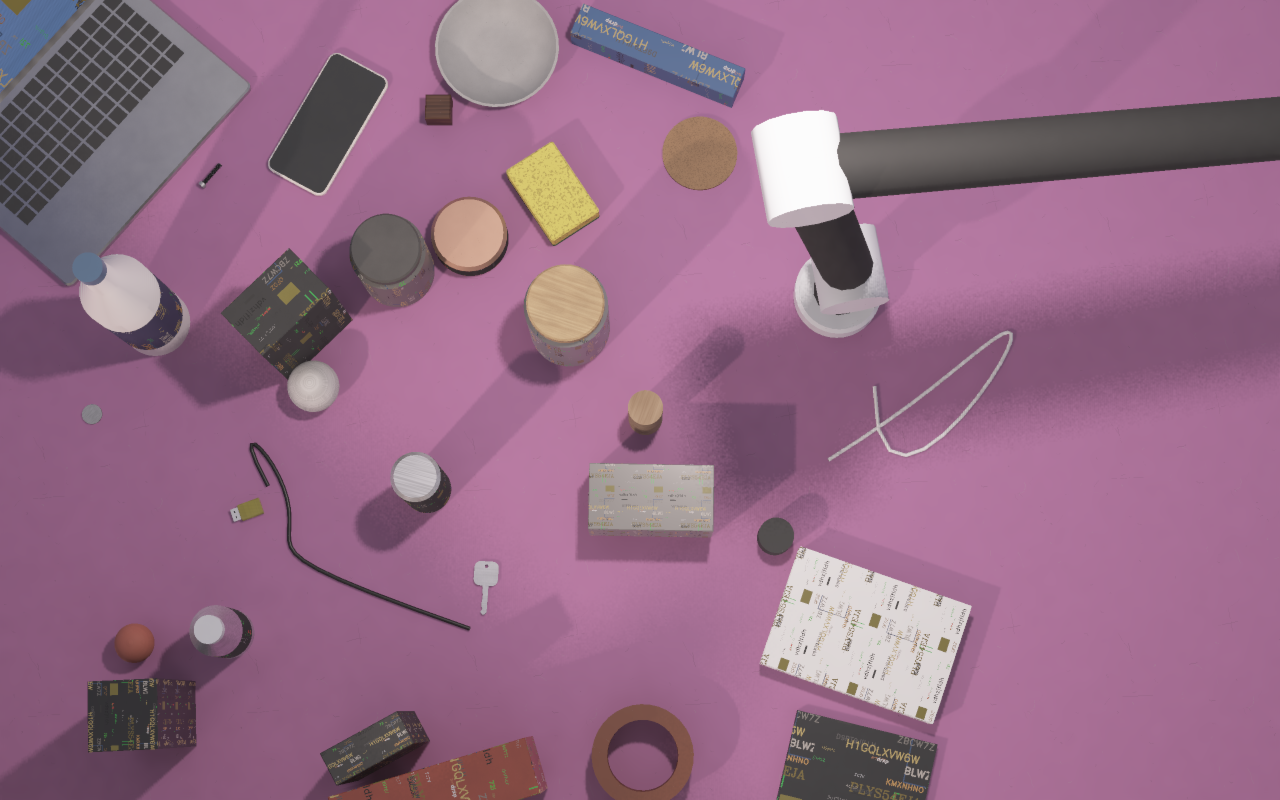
In reality, the jar seen at (567, 315) is 9 cm wide.
The z-distance from the camera to the cylinder seen at (645, 412) is 231 cm.
The distance from the camera to the jar seen at (567, 315) is 225 cm.
